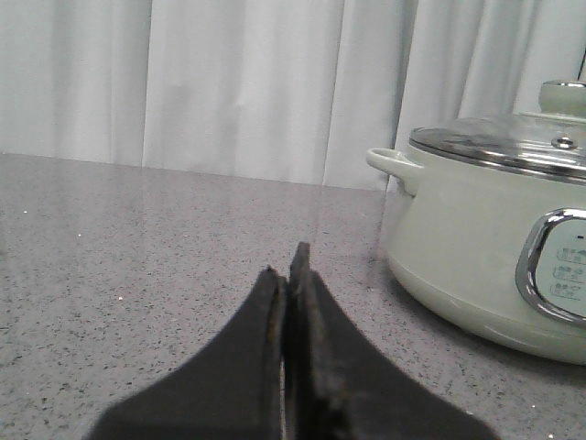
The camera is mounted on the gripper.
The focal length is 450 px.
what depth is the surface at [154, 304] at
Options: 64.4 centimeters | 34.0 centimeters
34.0 centimeters
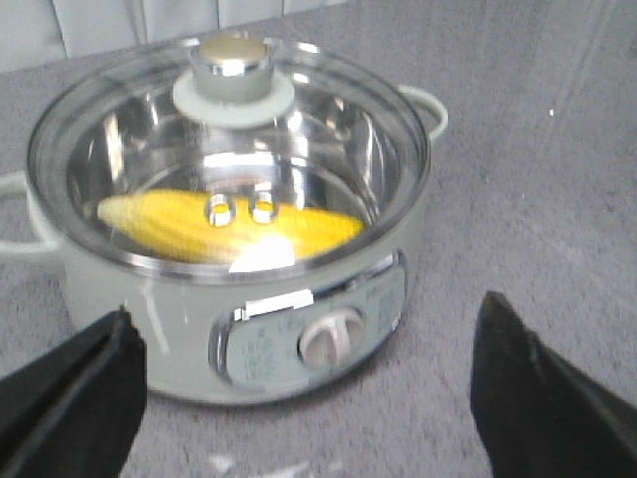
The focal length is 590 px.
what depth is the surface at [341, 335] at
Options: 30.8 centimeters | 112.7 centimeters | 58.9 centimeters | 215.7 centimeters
30.8 centimeters
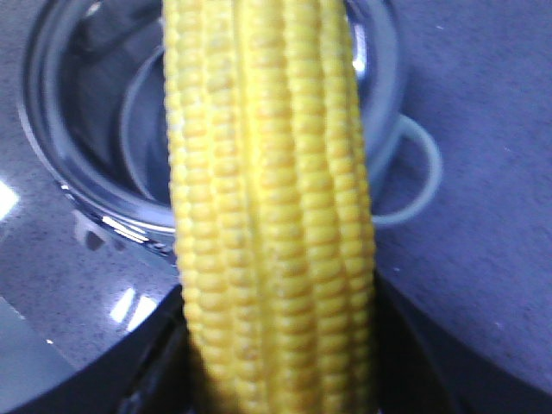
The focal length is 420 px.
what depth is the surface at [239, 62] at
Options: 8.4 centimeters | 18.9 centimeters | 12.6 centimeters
8.4 centimeters
